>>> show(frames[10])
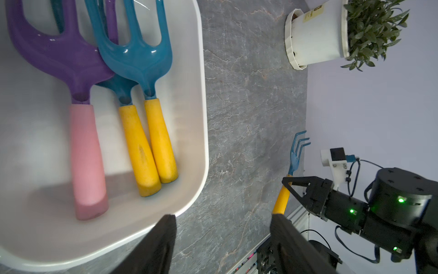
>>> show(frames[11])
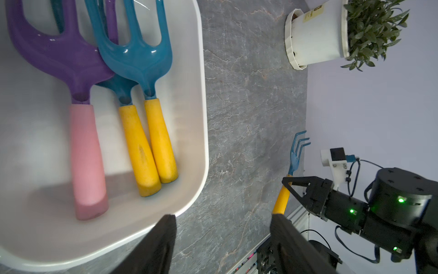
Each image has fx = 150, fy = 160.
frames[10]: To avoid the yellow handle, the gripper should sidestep right.
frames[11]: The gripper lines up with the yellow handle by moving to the left.
